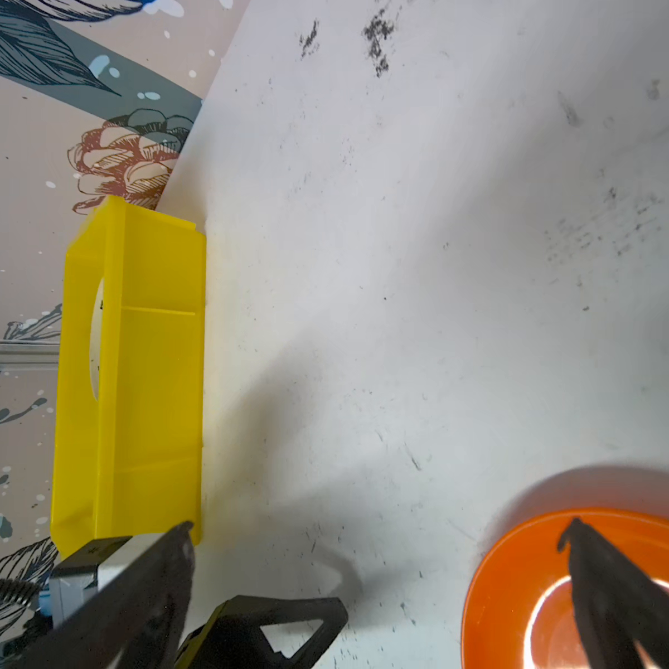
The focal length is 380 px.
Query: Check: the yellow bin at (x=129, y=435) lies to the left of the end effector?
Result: yes
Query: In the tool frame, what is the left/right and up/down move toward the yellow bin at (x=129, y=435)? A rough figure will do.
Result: The alignment correction needed for the yellow bin at (x=129, y=435) in gripper coordinates is 25 centimetres to the left and 16 centimetres down.
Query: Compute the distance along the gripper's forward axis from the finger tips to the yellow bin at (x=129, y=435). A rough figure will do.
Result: Counting only the direction the gripper points, the yellow bin at (x=129, y=435) is ahead of the jaw tips by 22 centimetres.
